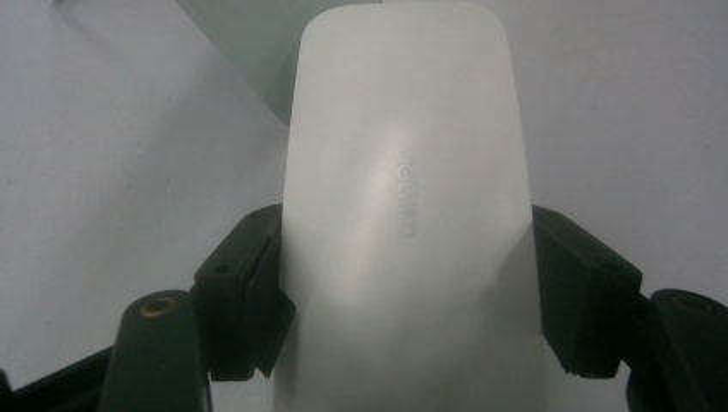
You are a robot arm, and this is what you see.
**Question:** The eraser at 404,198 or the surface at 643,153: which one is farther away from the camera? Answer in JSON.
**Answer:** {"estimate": "surface at 643,153"}

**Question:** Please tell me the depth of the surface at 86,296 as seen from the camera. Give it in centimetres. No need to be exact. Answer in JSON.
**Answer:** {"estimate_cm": 13}

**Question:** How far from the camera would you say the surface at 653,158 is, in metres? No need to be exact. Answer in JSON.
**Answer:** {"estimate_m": 0.14}

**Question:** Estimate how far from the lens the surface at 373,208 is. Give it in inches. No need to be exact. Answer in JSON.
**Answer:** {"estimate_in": 3}

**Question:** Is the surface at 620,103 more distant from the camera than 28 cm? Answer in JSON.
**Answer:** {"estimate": false}

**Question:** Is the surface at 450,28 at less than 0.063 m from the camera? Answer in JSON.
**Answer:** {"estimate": false}

